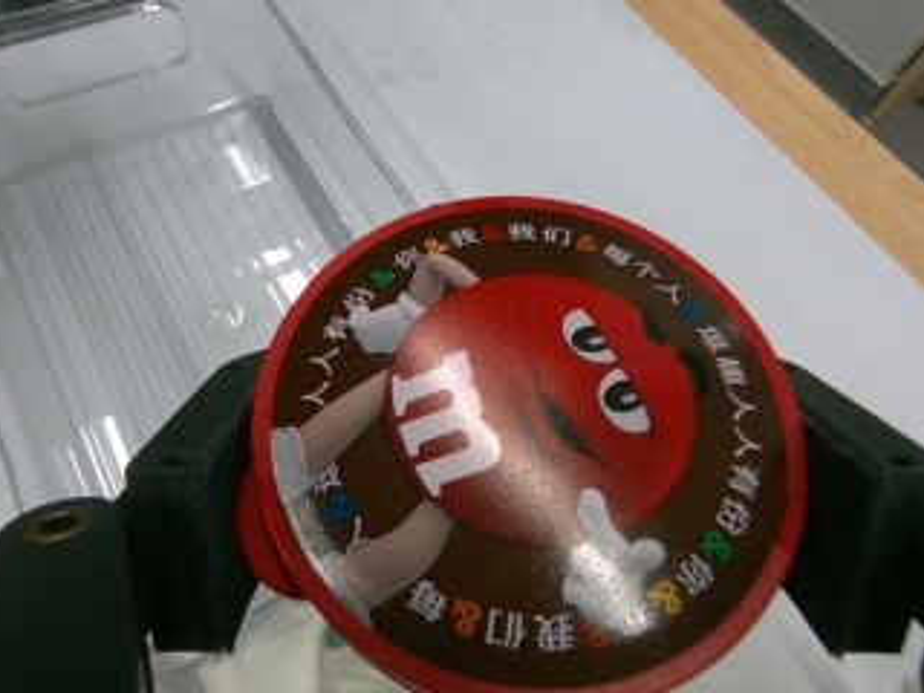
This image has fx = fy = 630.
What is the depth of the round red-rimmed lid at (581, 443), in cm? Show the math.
Physical size ~ 5.6 cm
Edges: (255, 443), (801, 443)
Size in pixels = 801 - 255 = 546 px
Distance = focal length * physical size / size in pixels = 630 * 5.6 / 546 = 6.5 cm
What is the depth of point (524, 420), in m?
0.064
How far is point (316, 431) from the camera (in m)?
0.064
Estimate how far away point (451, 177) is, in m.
0.342
